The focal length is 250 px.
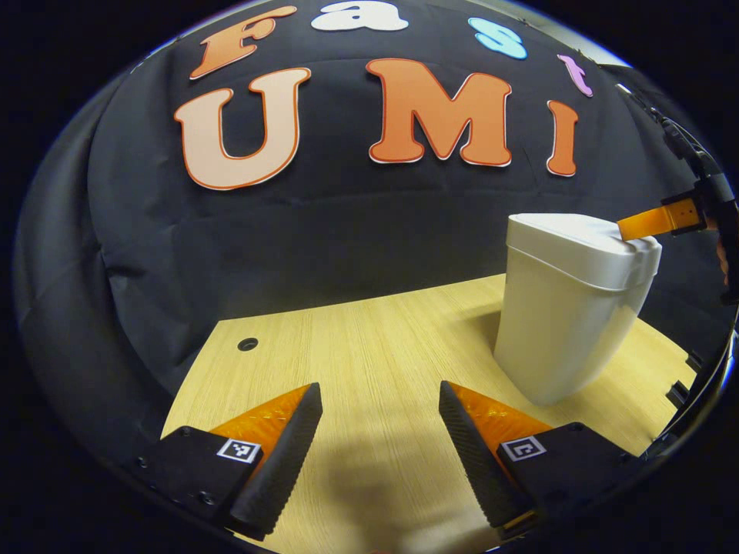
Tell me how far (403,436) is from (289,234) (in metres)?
0.464

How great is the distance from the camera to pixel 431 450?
23.1 centimetres

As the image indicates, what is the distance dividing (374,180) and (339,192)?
3.01 inches

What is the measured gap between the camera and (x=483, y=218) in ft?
1.766

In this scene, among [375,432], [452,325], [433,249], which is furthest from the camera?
[433,249]

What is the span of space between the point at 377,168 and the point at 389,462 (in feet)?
1.825

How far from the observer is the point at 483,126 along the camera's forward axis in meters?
0.406

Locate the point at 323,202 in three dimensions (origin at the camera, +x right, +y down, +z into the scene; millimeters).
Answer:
(-93, -170, 470)

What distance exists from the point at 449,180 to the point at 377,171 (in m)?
0.162

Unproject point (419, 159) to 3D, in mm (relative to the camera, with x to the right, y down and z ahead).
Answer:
(102, -276, 448)

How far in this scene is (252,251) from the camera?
493 mm

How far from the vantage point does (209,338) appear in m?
0.506

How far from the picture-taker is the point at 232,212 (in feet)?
1.451

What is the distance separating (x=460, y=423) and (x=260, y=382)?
0.395 metres

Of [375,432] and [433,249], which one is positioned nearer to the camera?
[375,432]

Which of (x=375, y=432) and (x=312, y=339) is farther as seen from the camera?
(x=312, y=339)

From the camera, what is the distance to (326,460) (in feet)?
0.751

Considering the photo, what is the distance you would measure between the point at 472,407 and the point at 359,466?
23.5 centimetres

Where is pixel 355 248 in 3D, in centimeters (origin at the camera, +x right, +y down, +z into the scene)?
(-3.1, -7.2, 53.3)

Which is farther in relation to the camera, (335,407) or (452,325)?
(452,325)

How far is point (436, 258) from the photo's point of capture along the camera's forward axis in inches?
22.82

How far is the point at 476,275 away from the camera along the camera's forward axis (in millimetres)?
623

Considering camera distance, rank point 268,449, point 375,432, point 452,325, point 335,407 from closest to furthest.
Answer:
point 268,449
point 375,432
point 335,407
point 452,325
